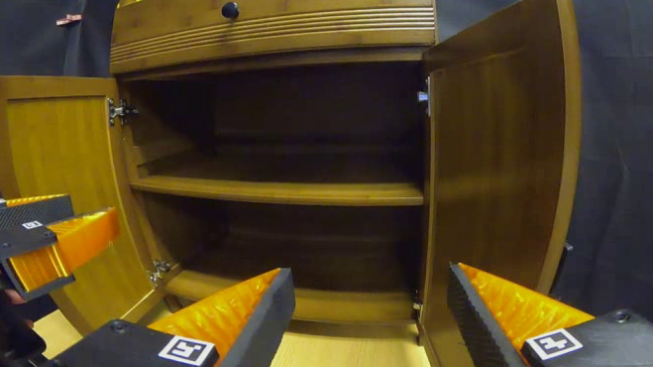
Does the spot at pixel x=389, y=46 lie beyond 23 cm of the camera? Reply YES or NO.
YES
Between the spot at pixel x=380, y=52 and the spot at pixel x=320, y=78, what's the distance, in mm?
433 mm
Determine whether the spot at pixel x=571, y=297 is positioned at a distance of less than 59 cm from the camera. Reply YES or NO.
NO
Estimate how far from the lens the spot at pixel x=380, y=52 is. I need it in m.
0.388 m
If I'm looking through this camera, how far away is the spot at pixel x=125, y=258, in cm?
51.7 cm
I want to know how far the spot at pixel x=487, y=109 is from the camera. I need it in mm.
218 mm
